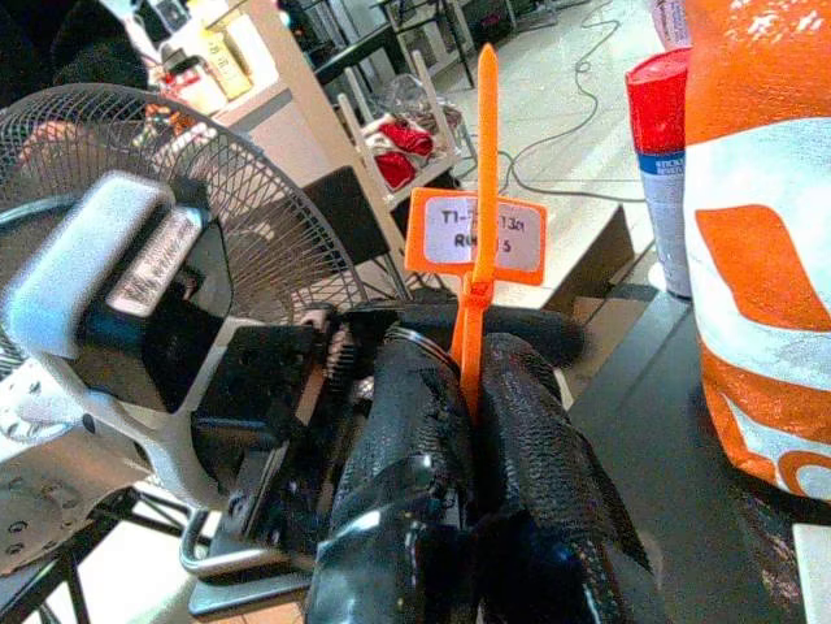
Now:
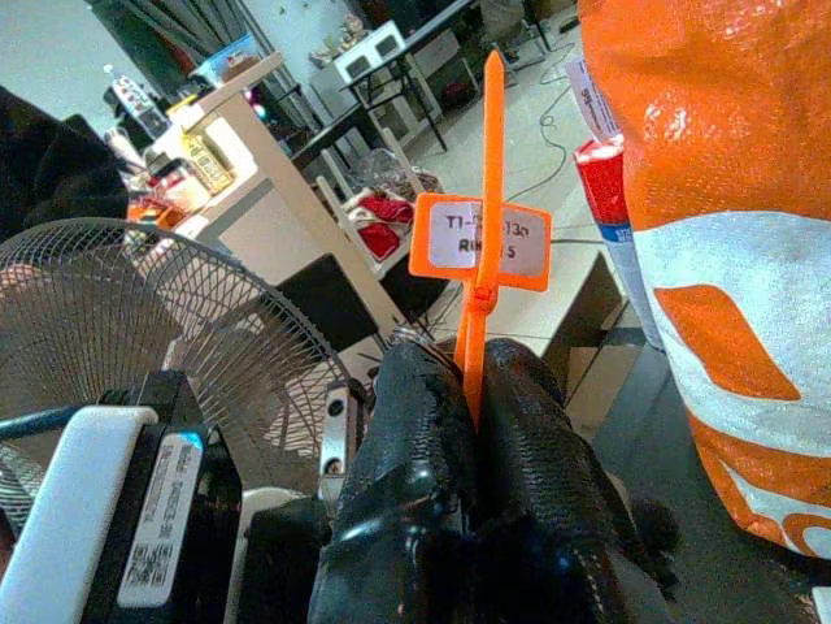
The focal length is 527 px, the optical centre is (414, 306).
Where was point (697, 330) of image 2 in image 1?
[735, 256]
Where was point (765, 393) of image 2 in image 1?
[795, 323]
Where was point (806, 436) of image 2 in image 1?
[828, 370]
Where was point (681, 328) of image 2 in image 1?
[717, 253]
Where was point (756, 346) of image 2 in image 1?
[798, 273]
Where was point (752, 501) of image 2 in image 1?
[751, 438]
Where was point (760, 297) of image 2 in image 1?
[816, 220]
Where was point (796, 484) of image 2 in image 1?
[804, 421]
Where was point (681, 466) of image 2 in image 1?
[680, 406]
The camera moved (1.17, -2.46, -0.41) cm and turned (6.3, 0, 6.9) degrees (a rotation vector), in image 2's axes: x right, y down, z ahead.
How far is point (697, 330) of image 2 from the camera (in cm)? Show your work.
Match in image 1: (735, 256)
Lens distortion: small
Without the rotation = (735, 256) rotated by (-6.3, 0, -6.9) degrees = (728, 276)
Parallax in y = 276 − 330 = -54 px
Pixels from centre = 276 − 306 = -30 px
Depth = (focal length × move down − pixels from centre × move ahead) / parallax = (527 × (-2.46) − (-30) × (-0.41)) / (-54) = (-1296.42 − 12.3) / (-54) = -1308.72 / (-54) = 24.2 cm
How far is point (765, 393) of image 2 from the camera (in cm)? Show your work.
Match in image 1: (795, 323)
Lens distortion: small
Without the rotation = (795, 323) rotated by (-6.3, 0, -6.9) degrees = (800, 335)
Parallax in y = 335 − 393 = -58 px
Pixels from centre = 335 − 306 = 29 px
Depth = (focal length × move down − pixels from centre × move ahead) / parallax = (527 × (-2.46) − 29 × (-0.41)) / (-58) = (-1296.42 − (-11.89)) / (-58) = -1284.53 / (-58) = 22.1 cm
